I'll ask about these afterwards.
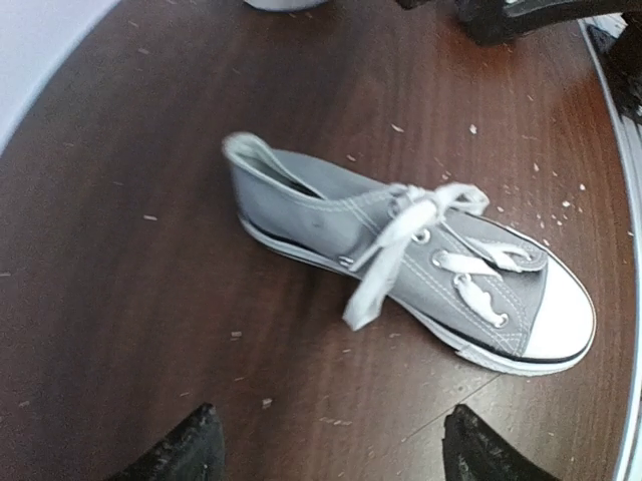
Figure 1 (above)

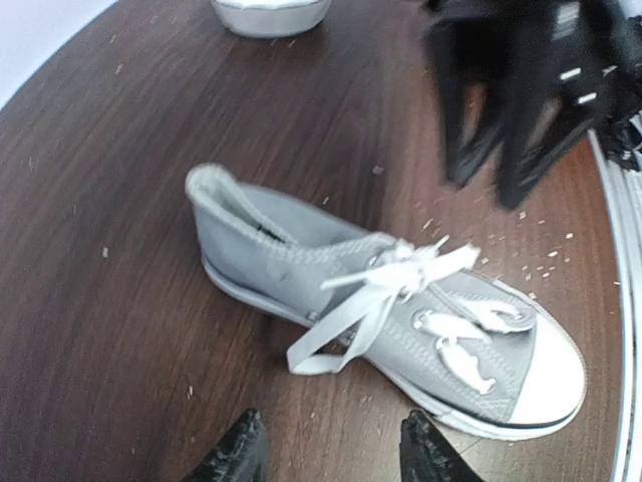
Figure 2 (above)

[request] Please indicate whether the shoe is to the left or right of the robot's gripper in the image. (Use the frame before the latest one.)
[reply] right
